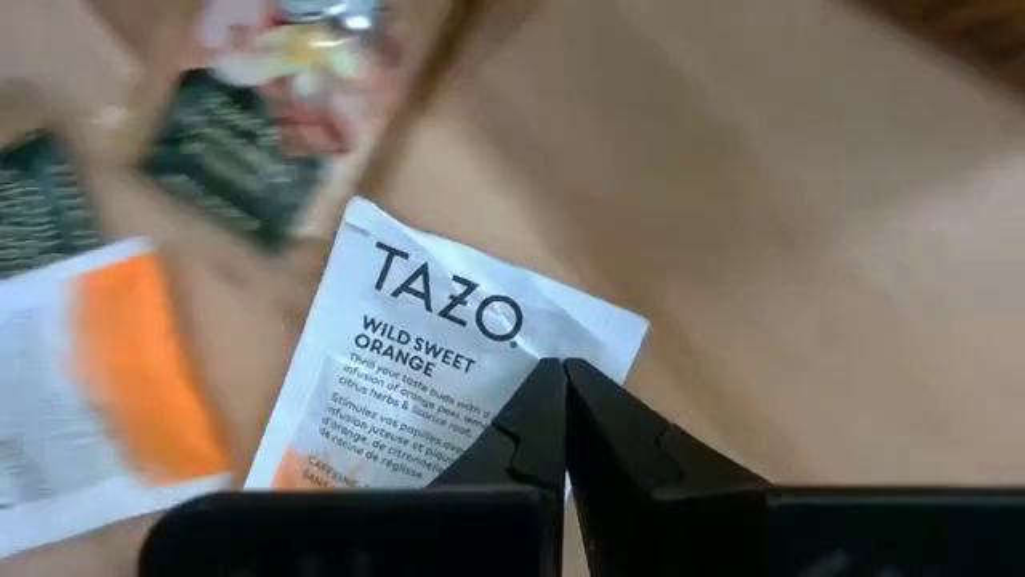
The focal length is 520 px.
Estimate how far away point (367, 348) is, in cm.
10.1
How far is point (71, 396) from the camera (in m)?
0.110
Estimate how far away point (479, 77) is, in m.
0.096
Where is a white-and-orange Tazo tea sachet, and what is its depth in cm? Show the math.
Position in the image: (112, 449)
Edge pixels: (35, 271), (118, 520)
Apparent span = √((118 − 35)² + (520 − 271)²) = 262 px
Physical span ≈ 5.6 cm
Distance = focal length × physical span ÷ apparent span = 520 × 5.6 ÷ 262 = 11.1 cm
